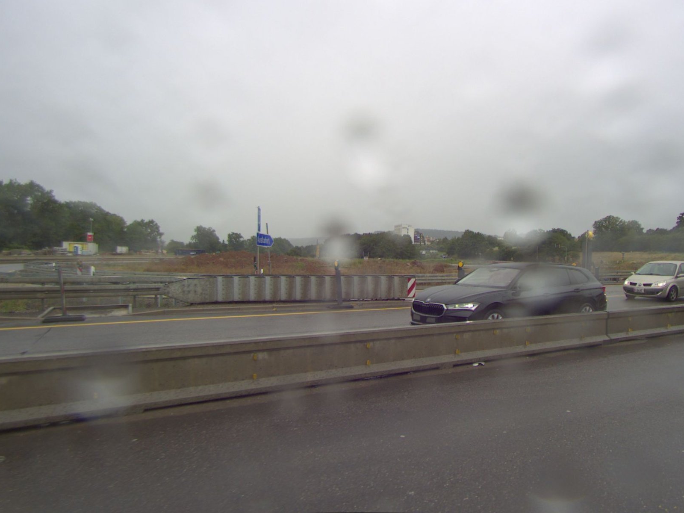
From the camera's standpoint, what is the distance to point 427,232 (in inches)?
610

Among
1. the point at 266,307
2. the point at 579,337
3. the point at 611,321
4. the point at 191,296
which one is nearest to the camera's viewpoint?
the point at 579,337

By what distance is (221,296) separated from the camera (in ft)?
45.4

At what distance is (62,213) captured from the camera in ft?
66.5

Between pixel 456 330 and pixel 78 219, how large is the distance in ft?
67.1

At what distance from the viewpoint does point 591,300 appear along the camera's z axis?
734cm

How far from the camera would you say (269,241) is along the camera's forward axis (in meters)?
17.7

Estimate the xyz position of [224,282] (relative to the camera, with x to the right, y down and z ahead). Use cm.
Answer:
(-379, 80, 1385)

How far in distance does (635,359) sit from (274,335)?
33.4 ft

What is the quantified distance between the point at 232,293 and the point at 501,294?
9545mm

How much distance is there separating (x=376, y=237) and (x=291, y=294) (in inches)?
148

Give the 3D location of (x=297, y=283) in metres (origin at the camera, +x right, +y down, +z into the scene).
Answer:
(-1.49, 0.89, 14.39)

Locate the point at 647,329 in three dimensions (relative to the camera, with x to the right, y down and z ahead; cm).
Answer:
(619, 142, 821)

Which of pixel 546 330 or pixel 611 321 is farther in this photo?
pixel 611 321

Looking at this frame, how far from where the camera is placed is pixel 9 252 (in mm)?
65048

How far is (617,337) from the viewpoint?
26.1 feet

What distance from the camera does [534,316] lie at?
22.1 feet

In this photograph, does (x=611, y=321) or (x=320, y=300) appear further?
(x=320, y=300)

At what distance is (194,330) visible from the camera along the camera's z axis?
28.2ft

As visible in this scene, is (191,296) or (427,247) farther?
(427,247)

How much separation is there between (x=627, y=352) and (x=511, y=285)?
137 inches

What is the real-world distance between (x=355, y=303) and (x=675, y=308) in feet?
27.8

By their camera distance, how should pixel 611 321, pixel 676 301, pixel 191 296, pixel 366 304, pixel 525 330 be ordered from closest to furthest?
pixel 525 330
pixel 611 321
pixel 676 301
pixel 191 296
pixel 366 304
